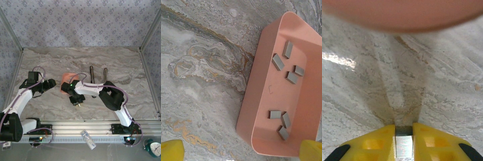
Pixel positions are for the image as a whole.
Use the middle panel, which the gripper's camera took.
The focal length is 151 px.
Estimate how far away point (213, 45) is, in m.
0.180
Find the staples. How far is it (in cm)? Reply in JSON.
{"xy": [277, 61], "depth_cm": 23.0}
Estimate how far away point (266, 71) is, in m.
0.173
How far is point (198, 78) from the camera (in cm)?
17.3
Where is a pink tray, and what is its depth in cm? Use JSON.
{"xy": [256, 95], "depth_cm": 17.8}
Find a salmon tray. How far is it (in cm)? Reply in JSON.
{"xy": [249, 95], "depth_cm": 19.5}
